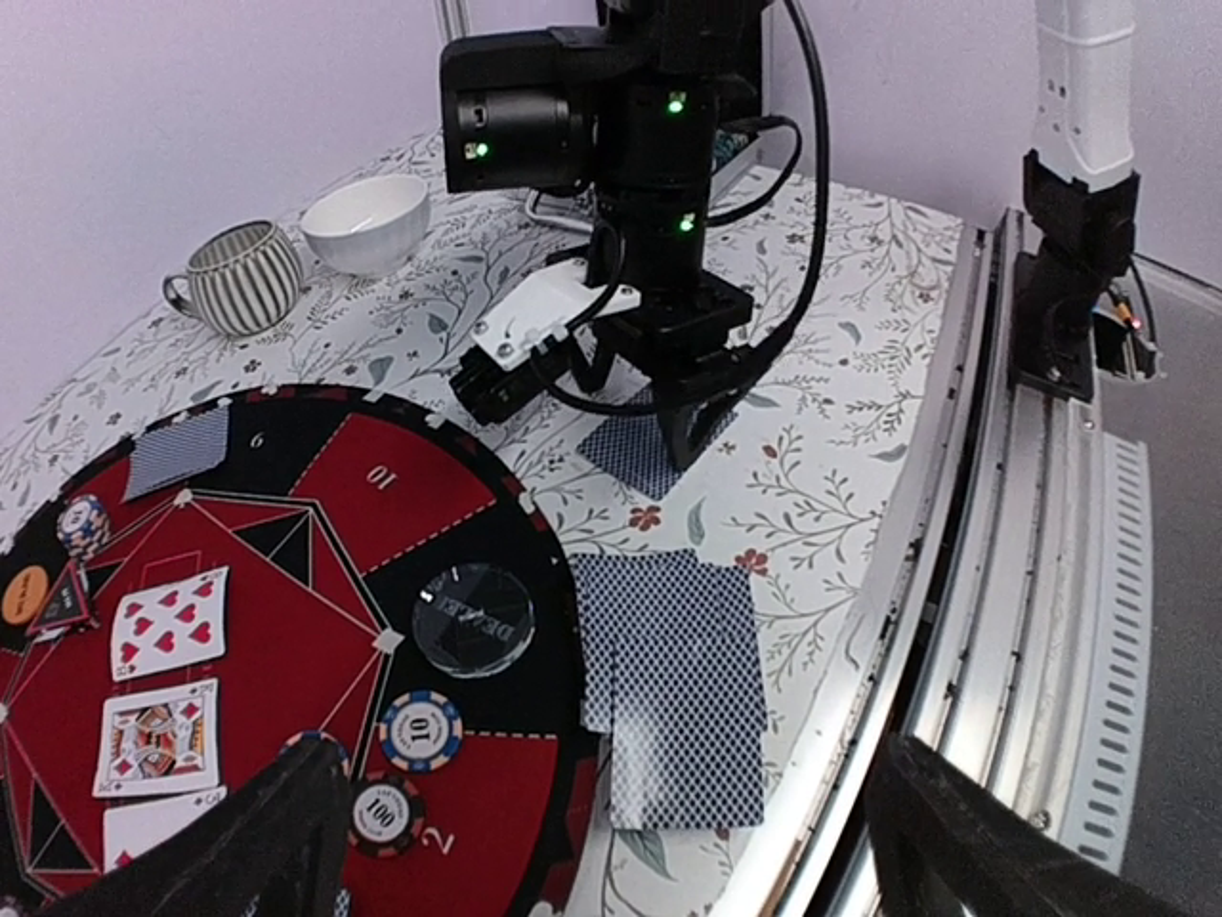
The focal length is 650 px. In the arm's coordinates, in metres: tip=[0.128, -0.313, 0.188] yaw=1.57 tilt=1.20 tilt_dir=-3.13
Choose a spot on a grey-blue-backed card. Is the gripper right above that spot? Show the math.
Grey-blue-backed card: pixel (184, 449)
Going straight down, the gripper lands at: (626, 882)
Gap right in the picture: about -0.312 m
Gap up in the picture: about 0.251 m
Picture right, in the arm's axes = (cos(yaw), sin(yaw)) = (cos(1.57), sin(1.57)) = (0.001, 1.000)
Picture up, in the arm's axes = (-sin(yaw), cos(yaw)) = (-1.000, 0.001)
Move = gap right * picture right + gap up * picture up = -0.312 * (0.001, 1.000) + 0.251 * (-1.000, 0.001) = (-0.251, -0.312) m
New position = tip + move = (0.128, -0.313) + (-0.251, -0.312) = (-0.123, -0.625) m
Length of the move = sqrt((-0.251)^2 + (-0.312)^2) = 0.400 m
Lined up (within 0.02 m)? 0.400 >= 0.02, so no
